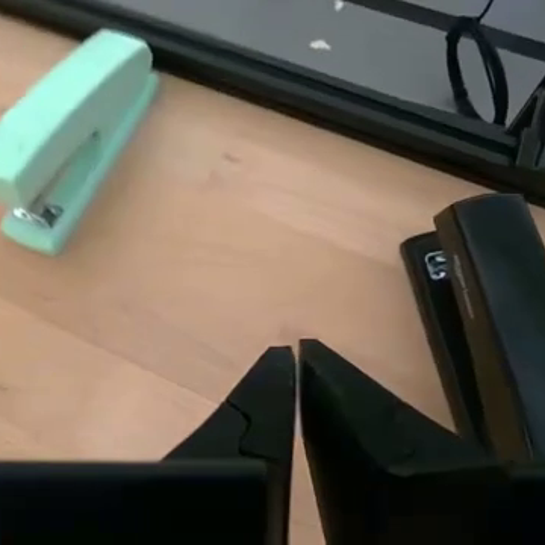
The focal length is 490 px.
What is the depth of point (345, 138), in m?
0.263
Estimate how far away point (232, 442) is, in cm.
6.1
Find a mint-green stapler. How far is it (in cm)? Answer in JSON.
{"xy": [62, 143], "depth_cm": 22.0}
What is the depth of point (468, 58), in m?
1.233
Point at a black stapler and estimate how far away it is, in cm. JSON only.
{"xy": [516, 327], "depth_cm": 17.6}
